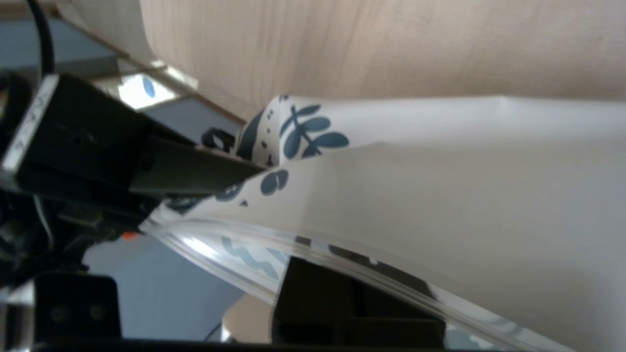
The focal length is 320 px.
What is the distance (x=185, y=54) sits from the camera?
28.1cm

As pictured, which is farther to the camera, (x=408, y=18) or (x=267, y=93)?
(x=267, y=93)

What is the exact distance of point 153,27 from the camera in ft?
0.990

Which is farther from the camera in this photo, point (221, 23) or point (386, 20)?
point (221, 23)

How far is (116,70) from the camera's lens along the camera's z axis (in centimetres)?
209.1

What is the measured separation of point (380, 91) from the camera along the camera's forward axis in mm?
168

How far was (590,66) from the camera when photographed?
4.41 inches

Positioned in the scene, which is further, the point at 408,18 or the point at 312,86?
the point at 312,86

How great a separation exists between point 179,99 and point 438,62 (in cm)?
186.2

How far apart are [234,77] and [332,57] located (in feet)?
0.330

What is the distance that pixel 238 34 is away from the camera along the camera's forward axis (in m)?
0.224

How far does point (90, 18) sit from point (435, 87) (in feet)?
10.202

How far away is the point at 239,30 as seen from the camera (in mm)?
222

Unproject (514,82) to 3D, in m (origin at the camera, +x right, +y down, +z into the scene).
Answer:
(0.082, -0.039, 0.128)

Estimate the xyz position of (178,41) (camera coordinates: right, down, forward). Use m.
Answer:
(-0.123, -0.122, 0.279)

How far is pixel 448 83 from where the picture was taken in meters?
0.144

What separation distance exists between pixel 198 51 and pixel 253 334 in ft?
0.875
